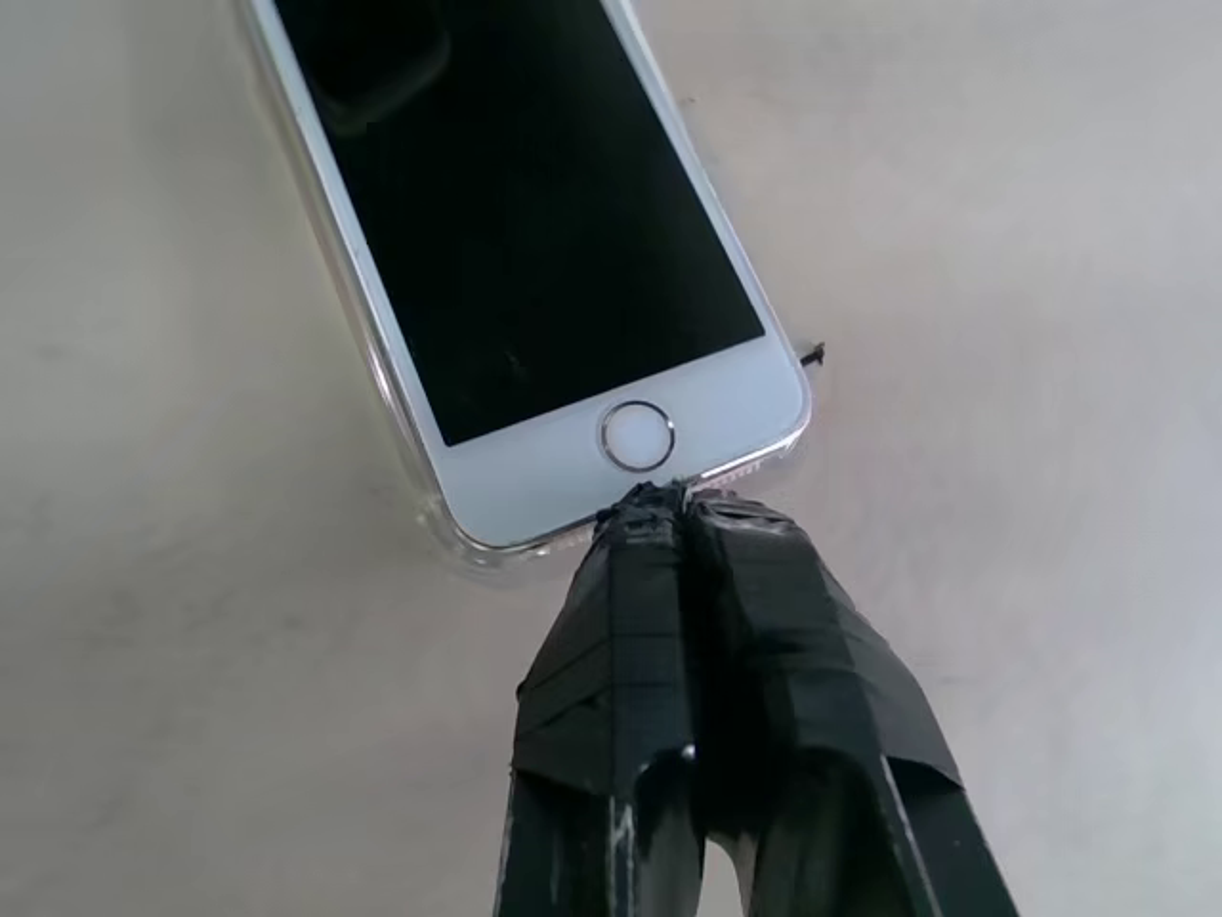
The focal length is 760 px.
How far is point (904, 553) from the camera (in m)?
0.12
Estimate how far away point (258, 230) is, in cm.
11.3
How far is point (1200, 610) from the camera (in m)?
0.13
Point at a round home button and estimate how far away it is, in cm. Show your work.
Location: (638, 430)
Edges: (600, 436), (674, 436)
Apparent span = 674 - 600 = 74 px
True span ≈ 1.1 cm
Distance from the camera = focal length · true span / apparent span = 760 · 1.1 / 74 = 11.3 cm
